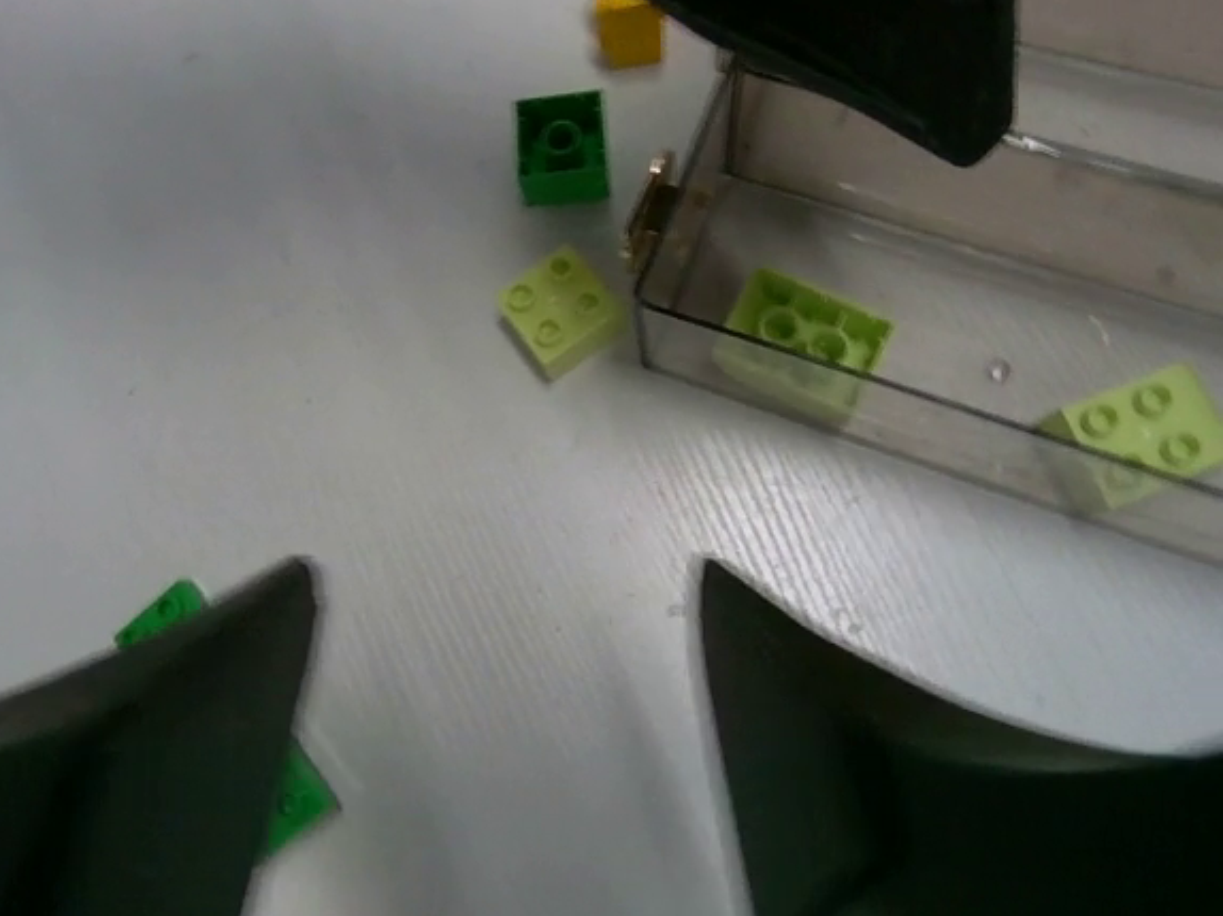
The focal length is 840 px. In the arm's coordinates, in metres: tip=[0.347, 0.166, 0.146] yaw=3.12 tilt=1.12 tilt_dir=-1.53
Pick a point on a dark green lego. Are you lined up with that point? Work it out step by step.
Dark green lego: pixel (307, 802)
Spot straight below the gripper: (572, 625)
Offset right in the picture ≈ -0.084 m
Offset up in the picture ≈ -0.057 m
Picture right, in the arm's axes = (cos(yaw), sin(yaw)) = (cos(3.12), sin(3.12)) = (-1.000, 0.022)
Picture up, in the arm's axes = (-sin(yaw), cos(yaw)) = (-0.022, -1.000)
Move = offset right × picture right + offset up × picture up = -0.084 × (-1.000, 0.022) + (-0.057) × (-0.022, -1.000) = (0.085, 0.055) m
Target = tip + move = (0.347, 0.166) + (0.085, 0.055) = (0.432, 0.221) m
Distance to move = √(0.085² + 0.055²) = 0.101 m
Lined up (within 0.02 m)? 0.101 ≥ 0.02, so no
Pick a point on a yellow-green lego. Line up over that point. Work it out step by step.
Yellow-green lego: pixel (557, 307)
Spot straight below the gripper: (572, 625)
Offset right in the picture ≈ -0.003 m
Offset up in the picture ≈ 0.104 m
Picture right, in the arm's axes = (cos(yaw), sin(yaw)) = (cos(3.12), sin(3.12)) = (-1.000, 0.022)
Picture up, in the arm's axes = (-sin(yaw), cos(yaw)) = (-0.022, -1.000)
Move = offset right × picture right + offset up × picture up = -0.003 × (-1.000, 0.022) + 0.104 × (-0.022, -1.000) = (0.001, -0.104) m
Target = tip + move = (0.347, 0.166) + (0.001, -0.104) = (0.348, 0.062) m
Distance to move = √(0.001² + (-0.104)²) = 0.104 m
Lined up already (within 0.02 m)? 0.104 ≥ 0.02, so no
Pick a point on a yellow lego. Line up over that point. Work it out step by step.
Yellow lego: pixel (629, 20)
Spot straight below the gripper: (572, 625)
Offset right in the picture ≈ 0.024 m
Offset up in the picture ≈ 0.209 m
Picture right, in the arm's axes = (cos(yaw), sin(yaw)) = (cos(3.12), sin(3.12)) = (-1.000, 0.022)
Picture up, in the arm's axes = (-sin(yaw), cos(yaw)) = (-0.022, -1.000)
Move = offset right × picture right + offset up × picture up = 0.024 × (-1.000, 0.022) + 0.209 × (-0.022, -1.000) = (-0.029, -0.208) m
Target = tip + move = (0.347, 0.166) + (-0.029, -0.208) = (0.318, -0.042) m
Distance to move = √((-0.029)² + (-0.208)²) = 0.210 m
Lined up already (within 0.02 m)? 0.210 ≥ 0.02, so no
